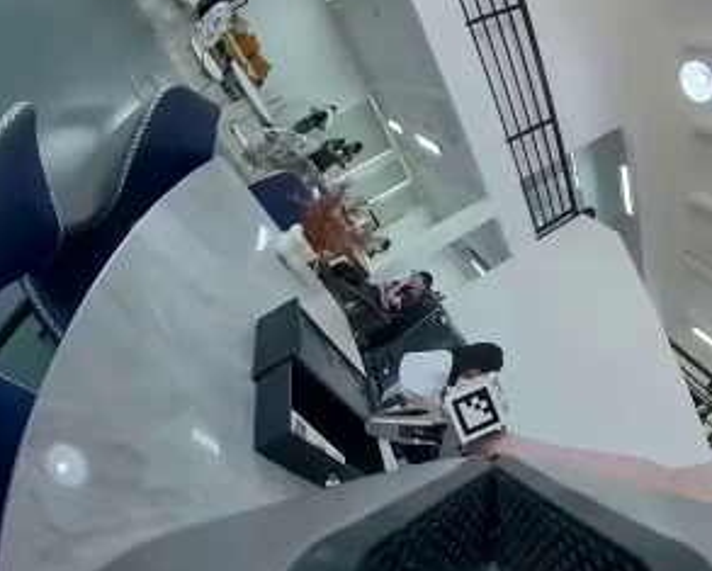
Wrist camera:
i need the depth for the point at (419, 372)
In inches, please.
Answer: 72.2 in
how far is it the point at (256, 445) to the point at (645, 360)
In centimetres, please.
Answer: 372.5 cm
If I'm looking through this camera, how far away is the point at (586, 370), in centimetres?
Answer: 302.2 cm
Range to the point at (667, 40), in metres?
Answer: 3.116 m
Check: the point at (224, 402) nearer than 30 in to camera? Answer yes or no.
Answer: yes
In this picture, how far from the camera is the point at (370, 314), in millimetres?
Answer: 2513 mm
